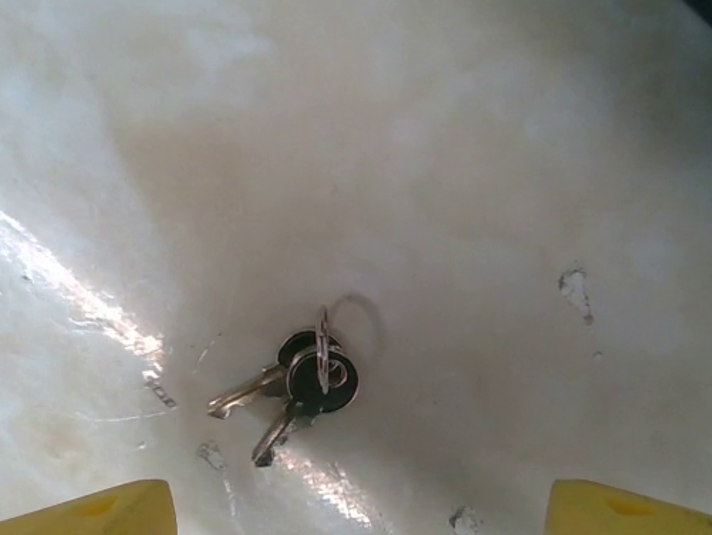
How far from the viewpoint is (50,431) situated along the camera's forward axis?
113 millimetres

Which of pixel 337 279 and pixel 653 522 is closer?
pixel 653 522

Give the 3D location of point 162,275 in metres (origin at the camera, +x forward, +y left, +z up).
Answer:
(0.109, 0.038, -0.002)

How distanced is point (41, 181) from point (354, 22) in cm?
6.6

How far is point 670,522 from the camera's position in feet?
0.235

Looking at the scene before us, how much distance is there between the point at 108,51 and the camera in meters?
0.104

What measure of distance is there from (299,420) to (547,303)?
0.055m

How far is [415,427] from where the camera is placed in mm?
114

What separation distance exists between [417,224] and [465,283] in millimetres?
15

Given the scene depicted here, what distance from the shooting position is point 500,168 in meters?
0.107

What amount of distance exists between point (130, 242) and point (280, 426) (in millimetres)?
47

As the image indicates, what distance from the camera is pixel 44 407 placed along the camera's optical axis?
113mm

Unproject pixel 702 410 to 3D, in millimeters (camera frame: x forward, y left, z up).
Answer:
(113, -72, -30)

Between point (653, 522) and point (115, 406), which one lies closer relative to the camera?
point (653, 522)

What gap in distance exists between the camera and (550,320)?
111 mm

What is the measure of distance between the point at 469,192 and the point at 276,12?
4.8 centimetres

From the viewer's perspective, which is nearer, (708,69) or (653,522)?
(653,522)

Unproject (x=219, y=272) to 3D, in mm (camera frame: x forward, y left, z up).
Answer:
(109, 27, -1)

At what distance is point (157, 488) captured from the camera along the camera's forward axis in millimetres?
87

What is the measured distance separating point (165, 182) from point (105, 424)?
0.167ft

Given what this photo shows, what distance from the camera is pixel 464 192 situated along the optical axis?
10.7 centimetres
